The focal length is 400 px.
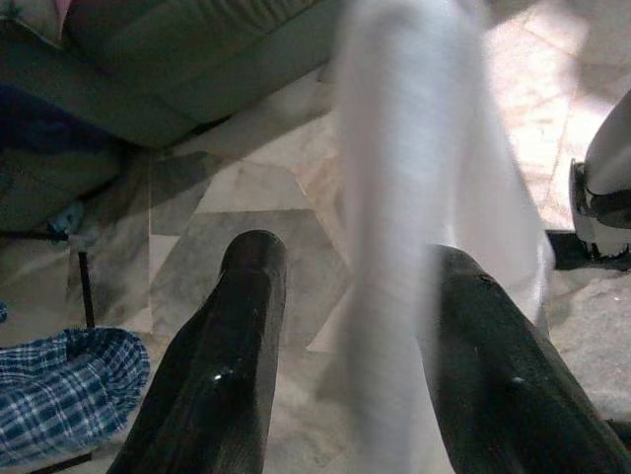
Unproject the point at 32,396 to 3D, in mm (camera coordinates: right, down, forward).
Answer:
(-244, 136, 343)

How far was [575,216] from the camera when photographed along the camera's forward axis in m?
0.437

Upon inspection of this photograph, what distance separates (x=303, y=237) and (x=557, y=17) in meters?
0.684

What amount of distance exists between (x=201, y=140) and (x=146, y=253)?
1.050 ft

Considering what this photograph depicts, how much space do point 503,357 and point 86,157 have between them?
1094 millimetres

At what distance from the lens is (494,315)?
6.7 centimetres

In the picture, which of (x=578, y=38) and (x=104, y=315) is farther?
(x=104, y=315)

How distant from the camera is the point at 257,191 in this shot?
0.927 meters

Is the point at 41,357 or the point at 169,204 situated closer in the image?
the point at 41,357

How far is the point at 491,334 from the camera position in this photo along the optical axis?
6.4 cm

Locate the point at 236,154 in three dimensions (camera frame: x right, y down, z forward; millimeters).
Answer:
(-192, -207, 975)

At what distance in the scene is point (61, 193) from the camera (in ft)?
3.329

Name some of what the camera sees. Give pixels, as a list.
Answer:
- blurred white cloth [404, 197]

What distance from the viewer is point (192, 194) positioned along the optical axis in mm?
994

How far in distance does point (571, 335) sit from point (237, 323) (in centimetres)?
71.8

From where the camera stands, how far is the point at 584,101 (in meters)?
0.723

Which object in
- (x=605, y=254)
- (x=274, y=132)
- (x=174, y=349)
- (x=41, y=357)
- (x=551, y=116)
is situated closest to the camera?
(x=174, y=349)

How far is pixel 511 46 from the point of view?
31.91 inches
